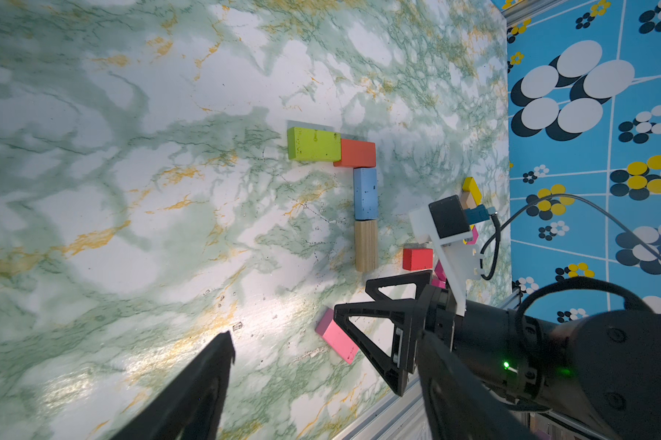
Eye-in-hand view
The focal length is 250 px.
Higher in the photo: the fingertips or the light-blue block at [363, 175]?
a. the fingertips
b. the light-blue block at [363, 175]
b

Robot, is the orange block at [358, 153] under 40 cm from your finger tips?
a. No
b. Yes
b

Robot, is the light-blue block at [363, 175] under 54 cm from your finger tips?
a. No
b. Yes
b

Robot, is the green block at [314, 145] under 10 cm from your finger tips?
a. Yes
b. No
b

